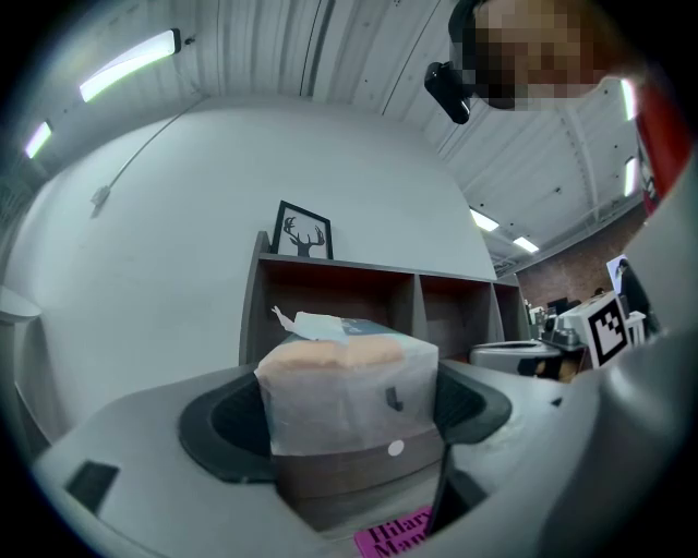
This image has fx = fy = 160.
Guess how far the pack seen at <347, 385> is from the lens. 79 millimetres
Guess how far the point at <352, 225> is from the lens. 506 millimetres
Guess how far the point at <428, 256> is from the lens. 556 millimetres
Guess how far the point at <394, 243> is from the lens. 528 millimetres
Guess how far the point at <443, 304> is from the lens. 492 millimetres
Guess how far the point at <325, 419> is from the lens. 76 millimetres
